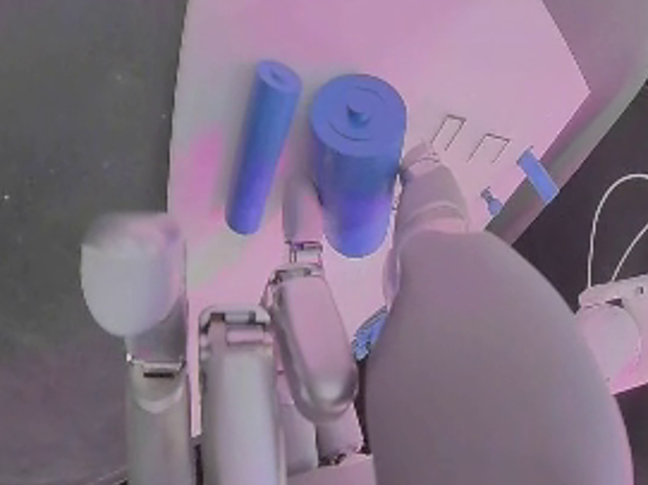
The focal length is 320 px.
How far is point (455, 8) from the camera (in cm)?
11.2
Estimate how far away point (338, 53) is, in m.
0.099
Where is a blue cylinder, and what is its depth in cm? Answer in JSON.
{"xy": [273, 99], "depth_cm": 8.1}
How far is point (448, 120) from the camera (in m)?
0.145
